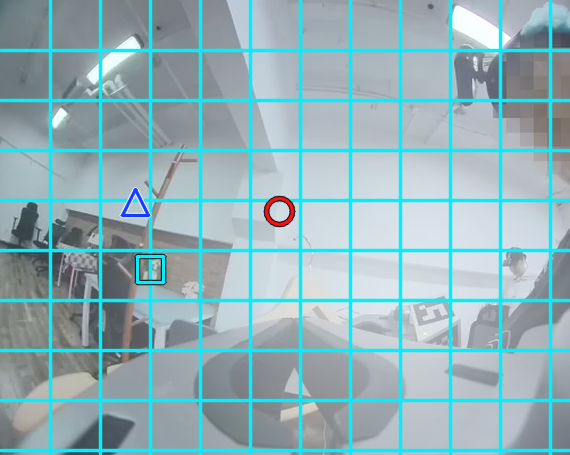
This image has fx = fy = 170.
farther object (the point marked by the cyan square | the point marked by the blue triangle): The point marked by the blue triangle
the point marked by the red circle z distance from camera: 5.0ft
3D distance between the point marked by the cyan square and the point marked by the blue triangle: 3.8ft
